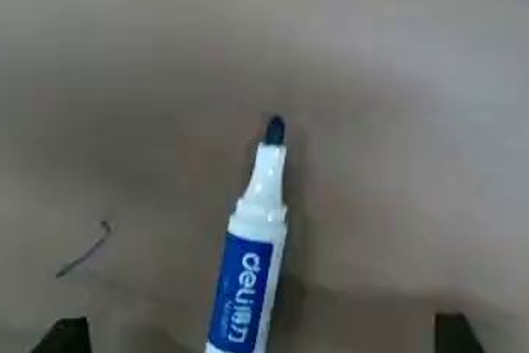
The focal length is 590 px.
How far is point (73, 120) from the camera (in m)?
0.16
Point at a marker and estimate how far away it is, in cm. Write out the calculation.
Location: (244, 285)
Opposite edges: (214, 293), (274, 304)
Span in pixels = sqrt((274 - 214)**2 + (304 - 293)**2) = 61 px
Actual span ~ 1.5 cm
Distance from the camera = focal length * actual span / span in pixels = 590 * 1.5 / 61 = 14.5 cm
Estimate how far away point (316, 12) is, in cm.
15.3
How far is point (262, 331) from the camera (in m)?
0.14
